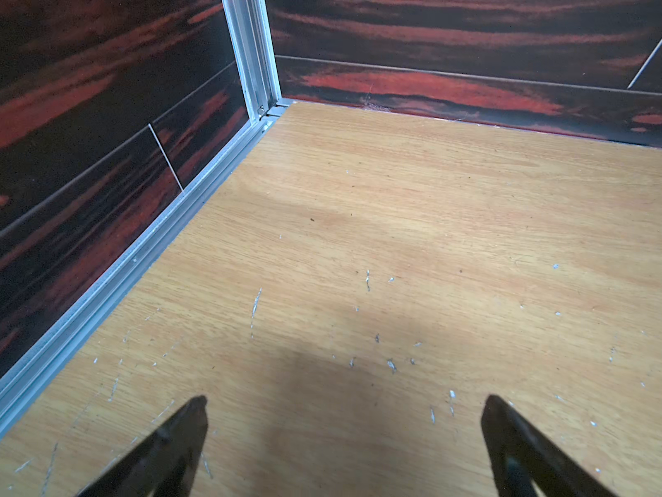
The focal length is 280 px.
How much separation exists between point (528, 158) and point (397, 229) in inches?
7.41

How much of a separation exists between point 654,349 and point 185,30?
493 millimetres

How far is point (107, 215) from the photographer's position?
27.5 centimetres

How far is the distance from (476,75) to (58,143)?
1.400 feet

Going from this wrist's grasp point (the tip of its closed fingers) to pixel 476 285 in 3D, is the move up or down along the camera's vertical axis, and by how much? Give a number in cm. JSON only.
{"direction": "up", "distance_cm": 2.5}

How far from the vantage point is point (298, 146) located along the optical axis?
1.106 feet

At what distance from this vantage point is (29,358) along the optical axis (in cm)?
20.8

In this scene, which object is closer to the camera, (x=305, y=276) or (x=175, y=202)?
(x=305, y=276)

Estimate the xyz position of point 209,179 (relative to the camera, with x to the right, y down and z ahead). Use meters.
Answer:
(-0.135, -0.072, 0.316)

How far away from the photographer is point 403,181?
0.289 m

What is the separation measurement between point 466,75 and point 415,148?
4.33 inches

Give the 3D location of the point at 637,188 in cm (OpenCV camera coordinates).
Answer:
(30.6, -5.6, 26.8)

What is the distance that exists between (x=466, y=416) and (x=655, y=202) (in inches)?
12.99

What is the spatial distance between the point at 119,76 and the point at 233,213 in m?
0.156

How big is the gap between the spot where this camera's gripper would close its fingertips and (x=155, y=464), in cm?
5.3

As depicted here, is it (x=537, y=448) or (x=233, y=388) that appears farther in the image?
(x=233, y=388)

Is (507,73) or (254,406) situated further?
(507,73)

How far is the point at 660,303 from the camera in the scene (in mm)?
192

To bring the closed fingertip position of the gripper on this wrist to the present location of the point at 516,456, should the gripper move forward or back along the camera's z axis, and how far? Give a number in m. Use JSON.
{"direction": "back", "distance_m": 0.032}

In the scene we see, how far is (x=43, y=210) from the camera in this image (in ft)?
0.748

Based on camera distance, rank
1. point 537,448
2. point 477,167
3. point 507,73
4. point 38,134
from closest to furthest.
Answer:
point 537,448 → point 38,134 → point 477,167 → point 507,73

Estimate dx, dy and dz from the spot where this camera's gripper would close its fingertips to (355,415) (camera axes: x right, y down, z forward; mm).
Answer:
(11, 39, 65)

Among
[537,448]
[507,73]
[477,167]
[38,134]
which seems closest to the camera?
[537,448]

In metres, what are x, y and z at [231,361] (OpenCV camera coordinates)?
(-0.064, 0.069, 0.181)

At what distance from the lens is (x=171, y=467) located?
0.257 ft

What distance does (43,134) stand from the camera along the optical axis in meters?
0.220

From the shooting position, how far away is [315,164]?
0.314m
